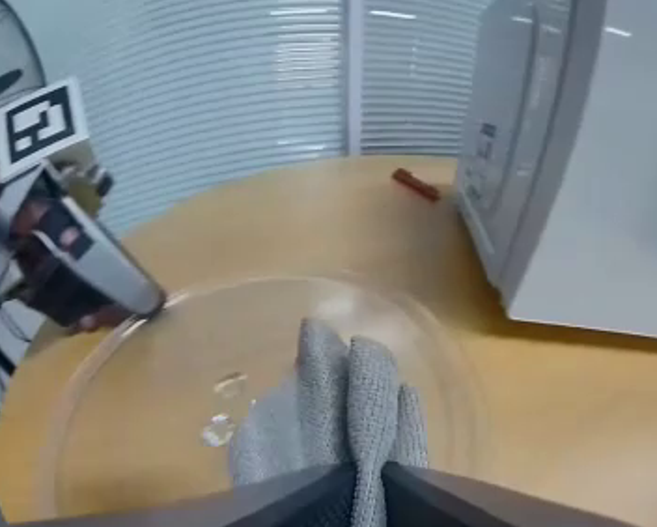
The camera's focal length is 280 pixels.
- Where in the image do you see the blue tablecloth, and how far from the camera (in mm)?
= Not in frame.
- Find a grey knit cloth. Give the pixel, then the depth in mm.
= column 329, row 393, 114 mm
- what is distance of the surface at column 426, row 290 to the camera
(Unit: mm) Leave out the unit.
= 214
